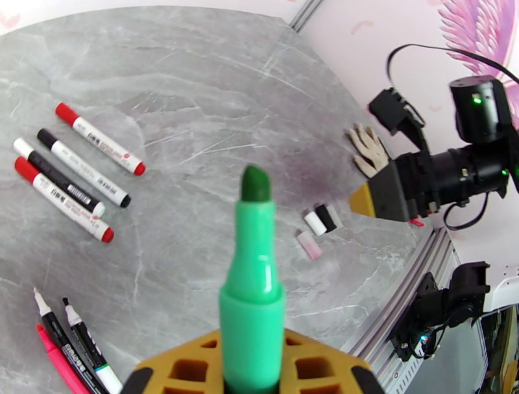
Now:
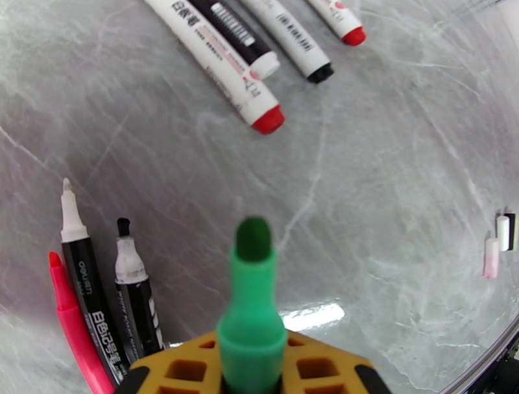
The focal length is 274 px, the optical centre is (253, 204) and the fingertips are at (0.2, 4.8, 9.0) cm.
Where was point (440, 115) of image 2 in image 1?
[213, 182]
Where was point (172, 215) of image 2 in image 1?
[84, 291]
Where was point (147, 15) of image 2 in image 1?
[40, 197]
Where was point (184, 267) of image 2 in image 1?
[98, 314]
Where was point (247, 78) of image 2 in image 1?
[92, 220]
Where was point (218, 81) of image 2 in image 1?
[81, 225]
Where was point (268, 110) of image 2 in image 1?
[105, 231]
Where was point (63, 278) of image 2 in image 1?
[46, 334]
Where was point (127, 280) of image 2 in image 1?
[74, 323]
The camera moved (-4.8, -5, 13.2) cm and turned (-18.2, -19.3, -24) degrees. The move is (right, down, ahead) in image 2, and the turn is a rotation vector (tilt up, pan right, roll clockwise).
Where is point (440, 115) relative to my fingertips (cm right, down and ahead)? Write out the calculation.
Same point in image 1: (213, 182)
Lens distortion: too large to triangulate
Depth by eye ≈ 15.3 cm
Right of the camera ≈ 13.6 cm
Down from the camera ≈ -6.5 cm
From the fingertips = (right, down, depth) - fingertips = (13.6, -6.5, 15.3) - (0.2, 4.8, 9.0) = (13.4, -11.3, 6.3) cm
Between the fingers? no
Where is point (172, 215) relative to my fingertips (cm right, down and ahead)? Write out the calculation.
Same point in image 1: (84, 291)
Lens distortion: too large to triangulate
Depth by eye ≈ 11.5 cm
Right of the camera = (x - centre x) × depth / focal length = (172 - 253) × 11.5 / 274 = -3.4 cm
Down from the camera = (y - centre y) × depth / focal length = (215 - 204) × 11.5 / 274 = 0.5 cm
From the fingertips = (right, down, depth) - fingertips = (-3.4, 0.5, 11.5) - (0.2, 4.8, 9.0) = (-3.6, -4.3, 2.5) cm
Between the fingers? no
